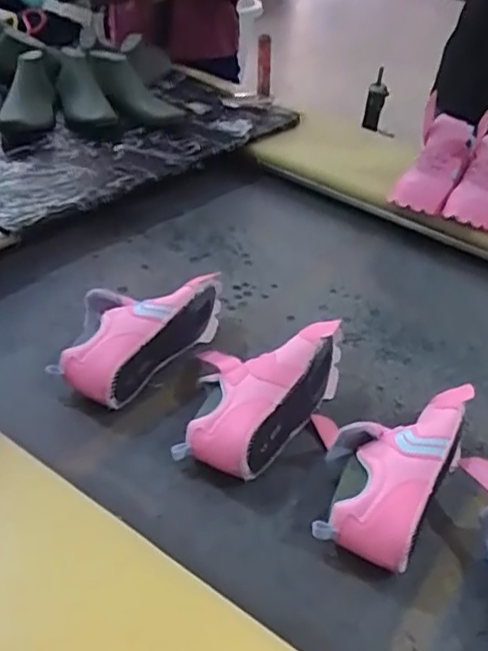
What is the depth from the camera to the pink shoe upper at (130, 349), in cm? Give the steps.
Opposite edges: (59, 372), (218, 274)
Actual size parallel to the image plane ~ 22.4 cm
Size in the image = sqrt((218 - 59)**2 + (372 - 274)**2) = 187 px
Focal length ~ 640 px
Depth = focal length * actual size / size in the image = 640 * 22.4 / 187 = 76.7 cm
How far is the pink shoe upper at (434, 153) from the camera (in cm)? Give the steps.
Opposite edges: (435, 92), (390, 203)
Actual size parallel to the image plane ~ 19.8 cm
Size in the image = sqrt((435 - 390)**2 + (203 - 92)**2) = 120 px
Depth = focal length * actual size / size in the image = 640 * 19.8 / 120 = 105.6 cm
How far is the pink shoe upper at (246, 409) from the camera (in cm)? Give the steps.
Opposite edges: (172, 457), (340, 321)
Actual size parallel to the image plane ~ 23.9 cm
Size in the image = sqrt((340 - 172)**2 + (457 - 321)**2) = 216 px
Depth = focal length * actual size / size in the image = 640 * 23.9 / 216 = 70.8 cm
